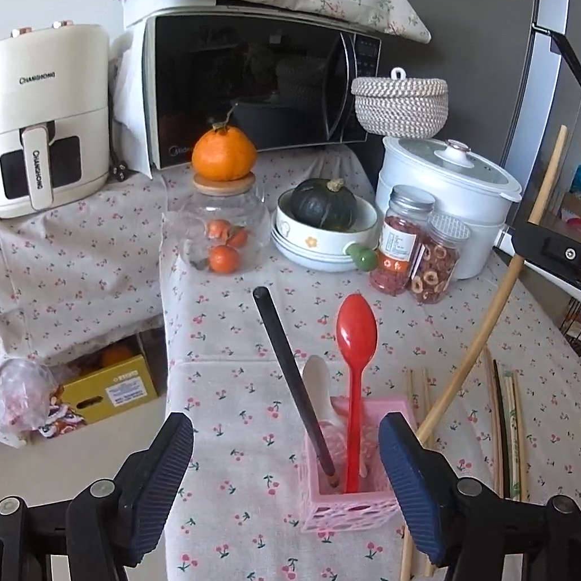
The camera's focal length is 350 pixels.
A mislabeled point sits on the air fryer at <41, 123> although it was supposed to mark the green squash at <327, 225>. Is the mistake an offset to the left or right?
left
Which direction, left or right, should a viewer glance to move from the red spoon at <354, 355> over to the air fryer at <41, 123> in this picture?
left
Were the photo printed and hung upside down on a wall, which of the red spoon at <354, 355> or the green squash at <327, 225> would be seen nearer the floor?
the green squash
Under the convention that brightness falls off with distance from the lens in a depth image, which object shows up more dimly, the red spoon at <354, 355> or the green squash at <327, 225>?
the green squash
